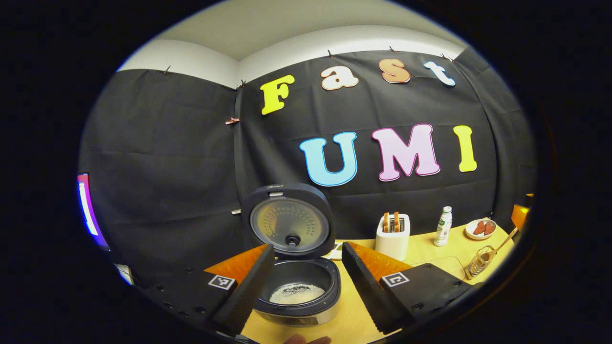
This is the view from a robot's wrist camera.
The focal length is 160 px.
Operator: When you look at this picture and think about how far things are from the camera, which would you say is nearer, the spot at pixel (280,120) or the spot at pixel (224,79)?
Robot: Between the spot at pixel (224,79) and the spot at pixel (280,120), the nearer to the camera turns out to be the spot at pixel (280,120).
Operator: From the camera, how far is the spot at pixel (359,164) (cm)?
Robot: Seen from the camera, the spot at pixel (359,164) lies at a depth of 78.2 centimetres.
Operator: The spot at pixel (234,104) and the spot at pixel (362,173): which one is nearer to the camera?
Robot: Depth-wise, of the spot at pixel (234,104) and the spot at pixel (362,173), the nearer is the spot at pixel (362,173).
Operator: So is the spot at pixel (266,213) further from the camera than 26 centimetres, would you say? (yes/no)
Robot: Yes
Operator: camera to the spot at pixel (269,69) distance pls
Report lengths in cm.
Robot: The spot at pixel (269,69) sits 102.8 centimetres from the camera.
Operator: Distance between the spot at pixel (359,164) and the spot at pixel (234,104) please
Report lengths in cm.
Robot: The distance separating the spot at pixel (359,164) and the spot at pixel (234,104) is roughly 109.7 centimetres.
